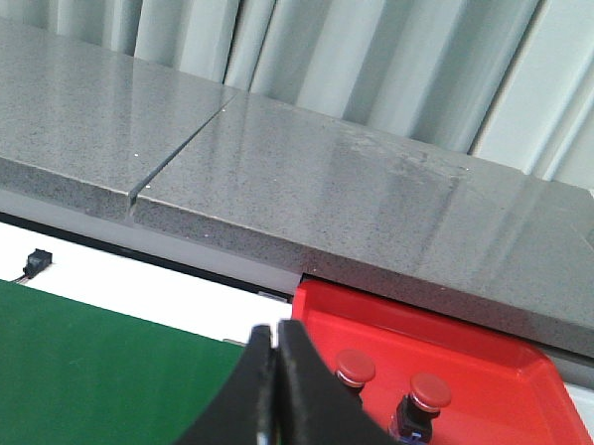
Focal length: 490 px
Operator: Forward distance along the tool axis, fingertips to the red button at (357, 367)?
Robot: About 28.1 cm
Operator: Does the red button at (357, 367) lie left or right of the jaws?
Robot: Right
Operator: Looking through the gripper camera, what's the vertical distance between the gripper's aim line and the red button at (357, 367)?
Robot: Down 20.8 cm
